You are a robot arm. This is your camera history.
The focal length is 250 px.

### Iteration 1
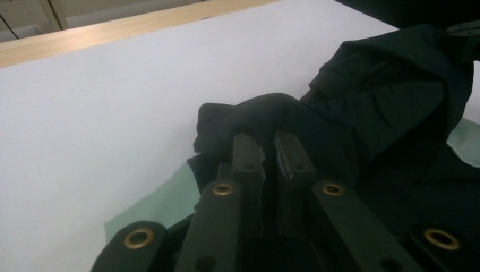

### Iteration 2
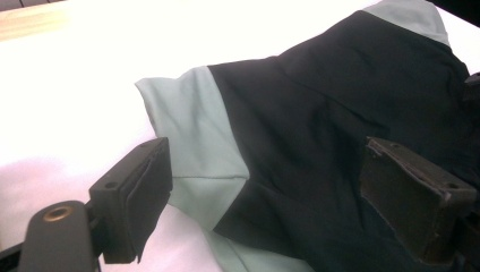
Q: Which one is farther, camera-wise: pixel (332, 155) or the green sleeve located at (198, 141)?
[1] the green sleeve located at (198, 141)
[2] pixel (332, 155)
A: 2
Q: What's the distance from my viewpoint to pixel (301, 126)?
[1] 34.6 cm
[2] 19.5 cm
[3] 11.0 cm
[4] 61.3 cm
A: 2
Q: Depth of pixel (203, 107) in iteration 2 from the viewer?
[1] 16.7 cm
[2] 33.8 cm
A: 1
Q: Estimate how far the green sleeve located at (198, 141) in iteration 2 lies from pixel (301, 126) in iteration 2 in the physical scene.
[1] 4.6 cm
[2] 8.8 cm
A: 2
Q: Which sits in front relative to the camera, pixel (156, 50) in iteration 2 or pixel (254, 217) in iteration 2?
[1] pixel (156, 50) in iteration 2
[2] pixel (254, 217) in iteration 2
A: 2
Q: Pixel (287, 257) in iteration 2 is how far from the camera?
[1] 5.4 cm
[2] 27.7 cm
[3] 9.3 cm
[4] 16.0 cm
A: 4
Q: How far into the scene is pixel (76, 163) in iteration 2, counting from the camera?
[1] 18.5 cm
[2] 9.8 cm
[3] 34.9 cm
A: 1
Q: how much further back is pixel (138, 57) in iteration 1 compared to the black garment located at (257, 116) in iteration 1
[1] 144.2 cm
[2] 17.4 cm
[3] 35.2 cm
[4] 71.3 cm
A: 2
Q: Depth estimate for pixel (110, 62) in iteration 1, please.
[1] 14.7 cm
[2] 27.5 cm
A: 2
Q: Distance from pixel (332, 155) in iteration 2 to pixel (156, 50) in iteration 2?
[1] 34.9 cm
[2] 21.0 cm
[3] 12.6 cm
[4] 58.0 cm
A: 2
